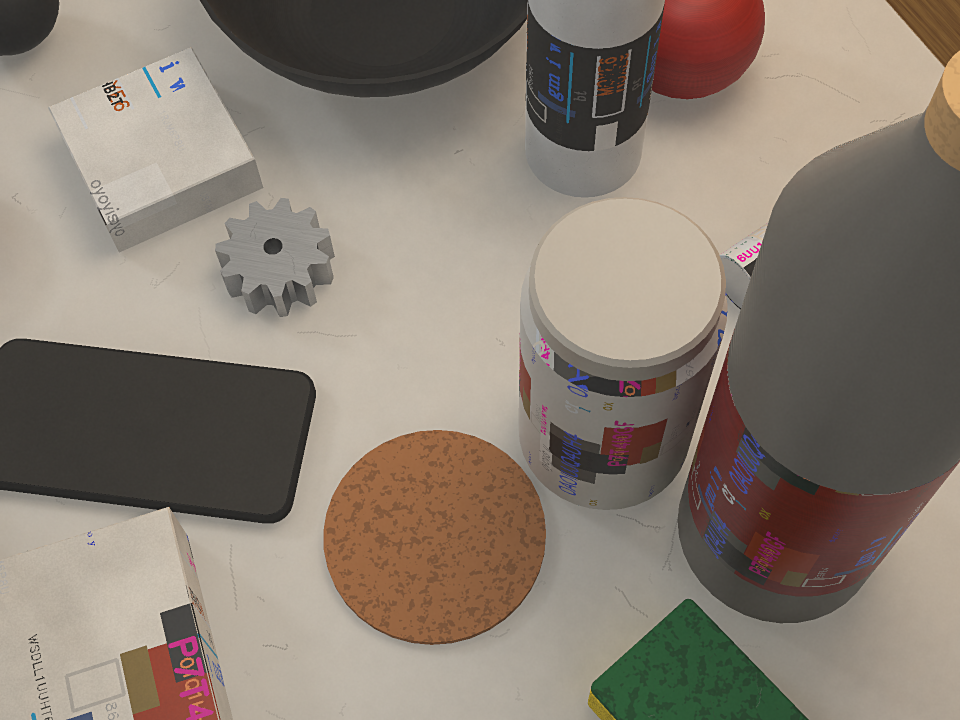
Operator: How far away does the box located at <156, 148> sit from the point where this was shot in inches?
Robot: ~26.3 inches
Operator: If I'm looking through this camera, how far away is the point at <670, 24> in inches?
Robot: ~25.7 inches
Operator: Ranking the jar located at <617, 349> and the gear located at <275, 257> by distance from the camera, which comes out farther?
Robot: the gear
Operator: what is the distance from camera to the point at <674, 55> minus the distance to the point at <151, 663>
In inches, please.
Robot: ~4.6 inches
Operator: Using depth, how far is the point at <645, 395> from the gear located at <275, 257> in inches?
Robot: ~9.0 inches
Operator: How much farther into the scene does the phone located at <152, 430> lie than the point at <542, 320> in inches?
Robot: ~5.2 inches
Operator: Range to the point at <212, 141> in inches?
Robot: ~26.3 inches
